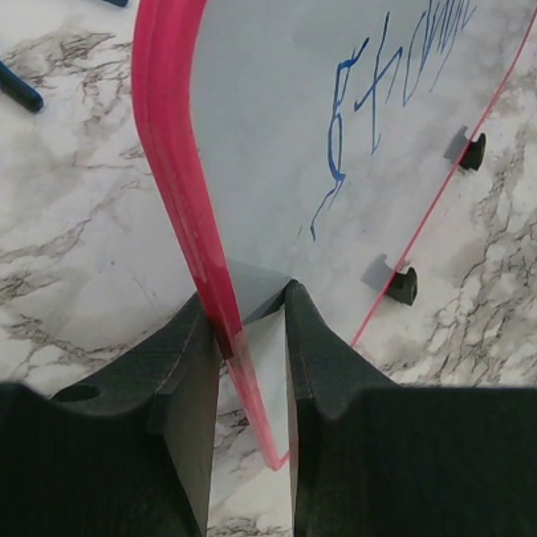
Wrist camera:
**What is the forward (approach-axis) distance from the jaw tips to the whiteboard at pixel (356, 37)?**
Approximately 0.017 m.

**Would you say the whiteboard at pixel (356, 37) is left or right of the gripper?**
Right, I think.

